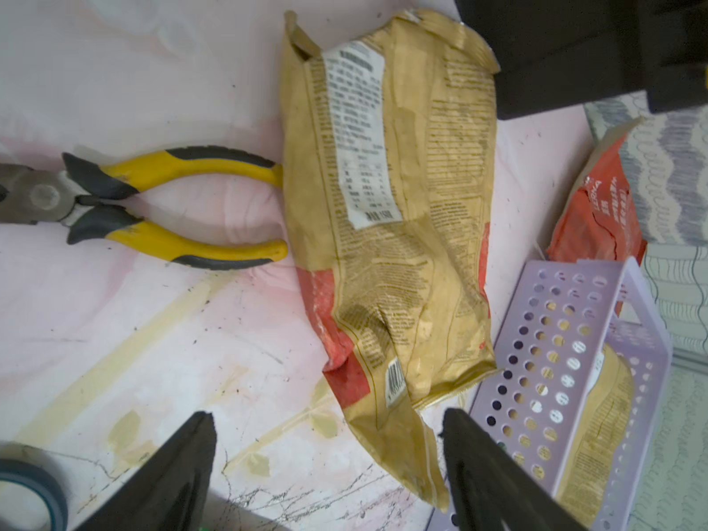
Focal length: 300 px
Depth to the spot at pixel x=211, y=217, please. Measure in cm. -> 15.2 cm.
Now determine: the spot at pixel x=585, y=203 or the spot at pixel x=378, y=101, which is farther from the camera? -> The spot at pixel x=585, y=203.
dist the spot at pixel x=69, y=447 to the spot at pixel x=378, y=101, in cm? -> 22.7 cm.
